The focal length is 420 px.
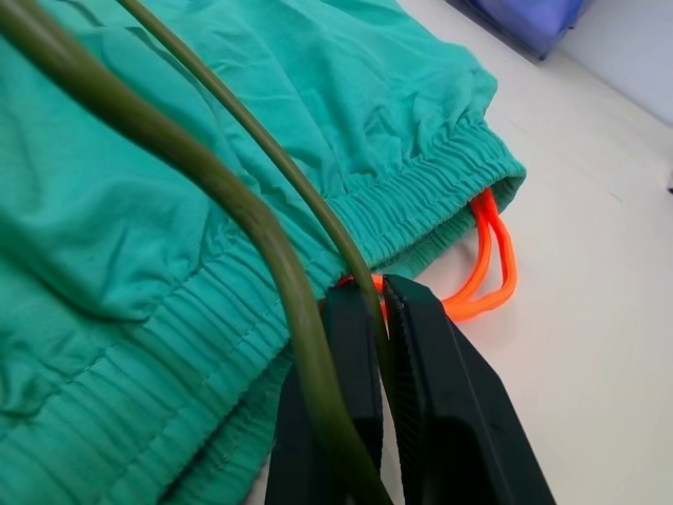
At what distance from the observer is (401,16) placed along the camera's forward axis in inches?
8.82

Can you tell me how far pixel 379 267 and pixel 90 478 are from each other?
0.083 m

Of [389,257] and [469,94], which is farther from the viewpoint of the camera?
[469,94]

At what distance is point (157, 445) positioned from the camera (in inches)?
2.84

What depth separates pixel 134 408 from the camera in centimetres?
7.2

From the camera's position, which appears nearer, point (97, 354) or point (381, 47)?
point (97, 354)

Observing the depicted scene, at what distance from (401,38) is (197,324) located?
0.557 ft

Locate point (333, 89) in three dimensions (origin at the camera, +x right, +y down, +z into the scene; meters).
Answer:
(0.000, -0.059, 0.151)

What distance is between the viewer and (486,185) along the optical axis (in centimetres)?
14.2

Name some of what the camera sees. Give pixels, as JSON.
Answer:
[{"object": "bright orange drawstring", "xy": [487, 262]}]

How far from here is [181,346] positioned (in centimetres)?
8.0

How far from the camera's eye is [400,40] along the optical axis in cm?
19.0

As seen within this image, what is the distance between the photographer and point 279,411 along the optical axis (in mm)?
61

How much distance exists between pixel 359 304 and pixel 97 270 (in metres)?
0.050

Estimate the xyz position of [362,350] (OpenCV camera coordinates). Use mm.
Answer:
(5, 16, 67)

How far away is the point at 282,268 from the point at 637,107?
2.210 feet

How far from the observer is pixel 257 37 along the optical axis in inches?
5.70

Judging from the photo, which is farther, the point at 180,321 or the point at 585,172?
the point at 585,172
